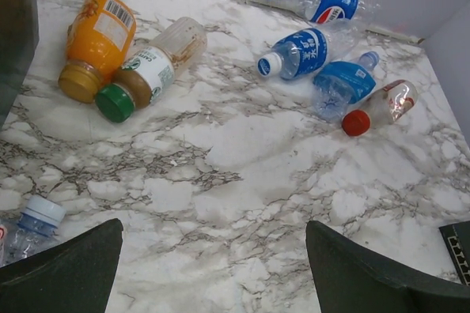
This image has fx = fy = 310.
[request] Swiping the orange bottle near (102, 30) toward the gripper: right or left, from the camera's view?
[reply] right
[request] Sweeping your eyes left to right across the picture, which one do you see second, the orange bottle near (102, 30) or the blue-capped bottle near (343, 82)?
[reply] the blue-capped bottle
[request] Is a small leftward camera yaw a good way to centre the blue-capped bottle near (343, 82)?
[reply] no
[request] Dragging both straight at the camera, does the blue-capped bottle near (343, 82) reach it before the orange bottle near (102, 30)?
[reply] no
